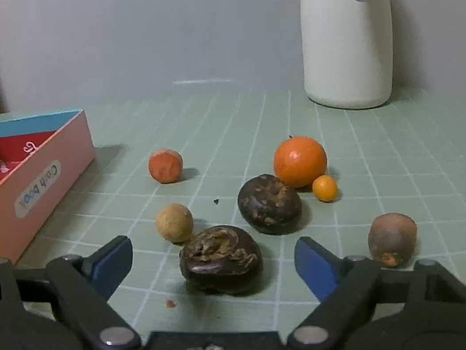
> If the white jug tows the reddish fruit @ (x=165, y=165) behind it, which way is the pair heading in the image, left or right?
Right
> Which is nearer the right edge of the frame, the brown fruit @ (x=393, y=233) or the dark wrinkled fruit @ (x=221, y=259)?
The brown fruit
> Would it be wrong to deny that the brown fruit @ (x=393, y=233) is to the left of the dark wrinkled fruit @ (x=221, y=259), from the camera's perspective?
No
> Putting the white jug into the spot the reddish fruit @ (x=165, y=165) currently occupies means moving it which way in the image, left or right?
Left
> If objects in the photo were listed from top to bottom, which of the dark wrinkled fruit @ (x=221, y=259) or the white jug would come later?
The dark wrinkled fruit
